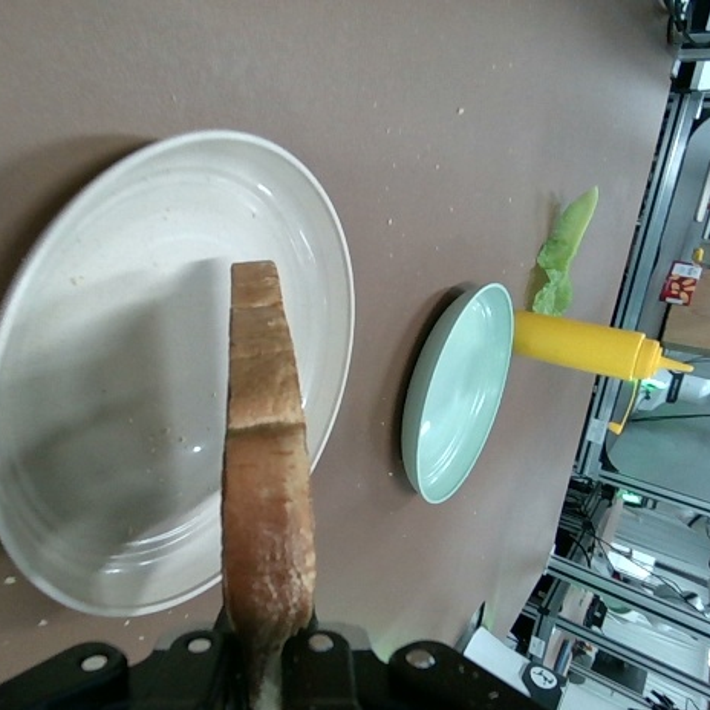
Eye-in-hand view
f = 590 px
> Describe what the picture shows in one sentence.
A black gripper holds a piece of bread-like food over a white plate on a brownish table, with a pale green dish, a yellow squeeze bottle and a green leaf nearby.
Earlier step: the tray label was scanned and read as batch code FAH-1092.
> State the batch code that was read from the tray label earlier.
FAH-1092
> Estimate the slice @ x=270, y=507's real width, not how big it looks in the image. A rough figure will do. Answer in a sentence.
The real-world width of the slice @ x=270, y=507 is close to 17 mm.
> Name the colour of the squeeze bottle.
Yellow
